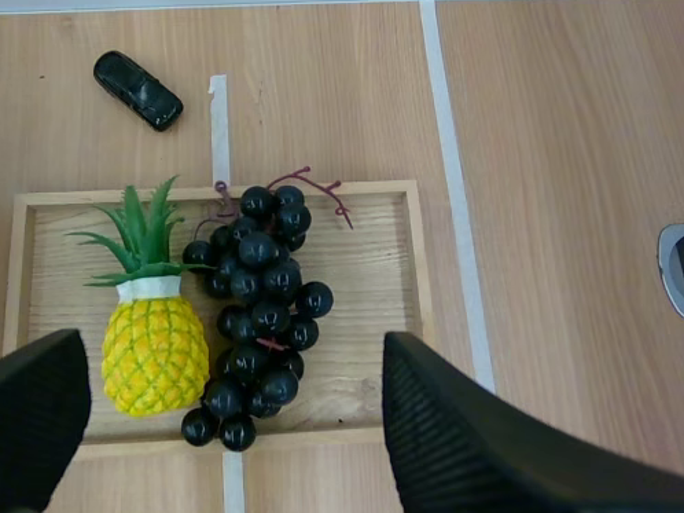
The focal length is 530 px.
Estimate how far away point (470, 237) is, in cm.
36.9
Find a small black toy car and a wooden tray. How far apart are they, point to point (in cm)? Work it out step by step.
Small black toy car: pixel (138, 91), depth ≈ 36.4 cm
Wooden tray: pixel (381, 286), depth ≈ 35.0 cm
Difference in the image plane ≈ 21.0 cm
Depth difference = 36.4 - 35.0 = 1.4 cm
Total distance = sqrt(difference in the image plane^2 + depth difference^2) = sqrt(21.0^2 + 1.4^2) = 21.0 cm
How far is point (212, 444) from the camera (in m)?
0.33
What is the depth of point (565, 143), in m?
0.39
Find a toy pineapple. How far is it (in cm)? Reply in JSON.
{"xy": [155, 341], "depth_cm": 28.1}
